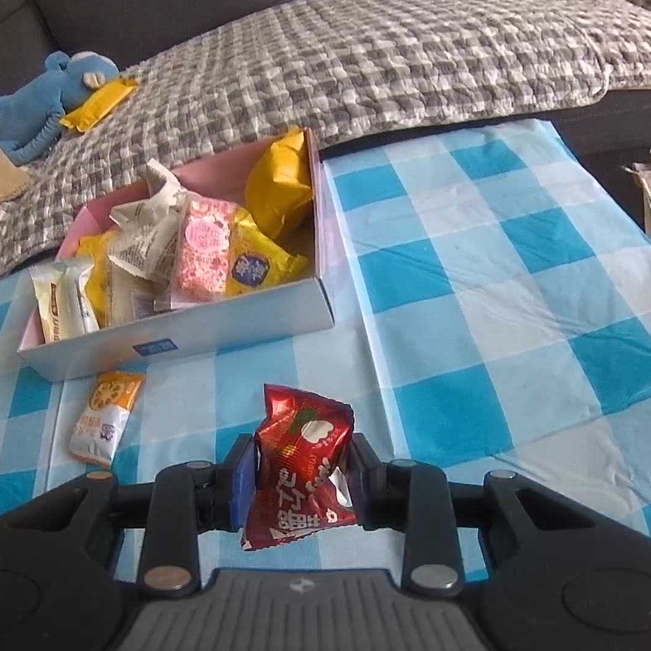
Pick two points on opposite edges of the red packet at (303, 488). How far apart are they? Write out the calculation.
Real size ≈ 4.5 cm
Edges: (297, 539), (316, 394)
Apparent size = √((316 - 297)² + (539 - 394)²) = 146 px
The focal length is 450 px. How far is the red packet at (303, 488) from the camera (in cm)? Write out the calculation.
Distance from the camera = focal length · real size / apparent size = 450 · 4.5 / 146 = 13.9 cm
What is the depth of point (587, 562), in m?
0.052
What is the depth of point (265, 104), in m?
0.414
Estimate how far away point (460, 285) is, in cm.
28.4
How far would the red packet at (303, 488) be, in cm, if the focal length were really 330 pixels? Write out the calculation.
Distance from the camera = focal length · real size / apparent size = 330 · 4.5 / 146 = 10.2 cm
